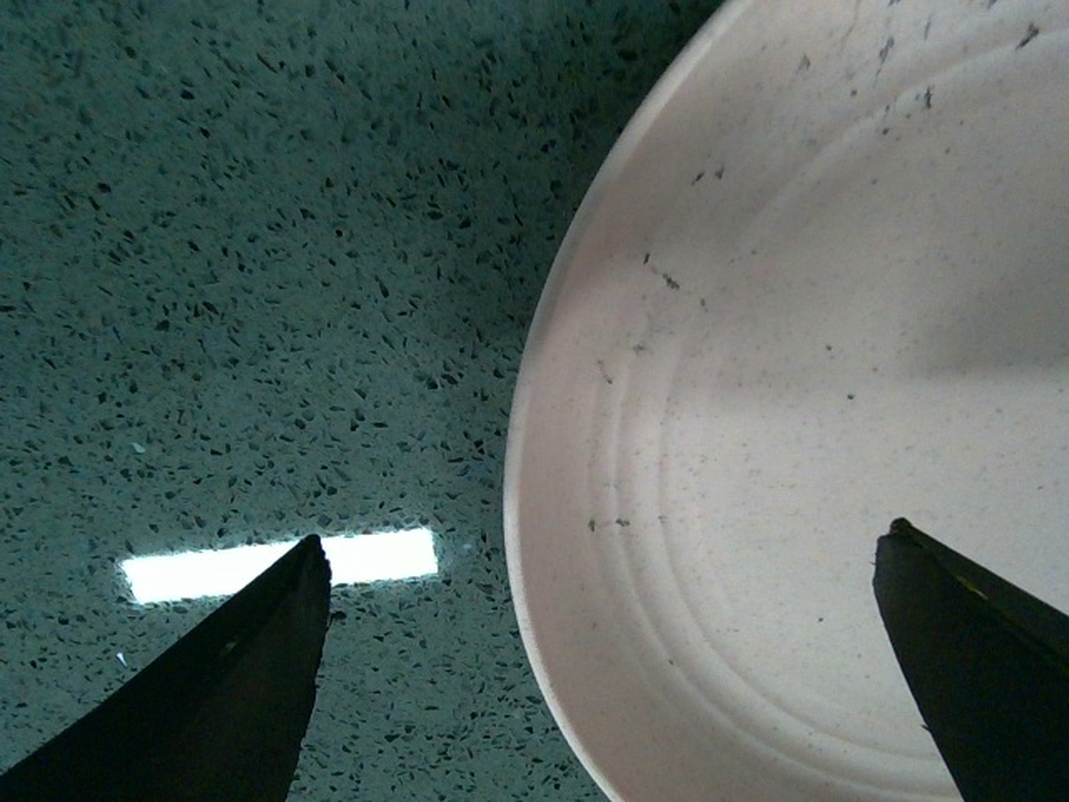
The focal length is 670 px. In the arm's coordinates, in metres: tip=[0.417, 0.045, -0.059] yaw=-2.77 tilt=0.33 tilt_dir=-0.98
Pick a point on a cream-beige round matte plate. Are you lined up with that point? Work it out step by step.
Cream-beige round matte plate: pixel (799, 341)
Going straight down, the gripper lands at: (589, 494)
Offset right in the picture ≈ 0.040 m
Offset up in the picture ≈ 0.029 m
Picture right, in the arm's axes = (cos(yaw), sin(yaw)) = (cos(-2.77), sin(-2.77)) = (-0.932, -0.363)
Picture up, in the arm's axes = (-sin(yaw), cos(yaw)) = (0.363, -0.932)
Move = offset right × picture right + offset up × picture up = 0.040 × (-0.932, -0.363) + 0.029 × (0.363, -0.932) = (-0.027, -0.042) m
Target = tip + move = (0.417, 0.045) + (-0.027, -0.042) = (0.390, 0.003) m
Distance to move = √((-0.027)² + (-0.042)²) = 0.050 m
Lined up (within 0.02 m)? 0.050 ≥ 0.02, so no
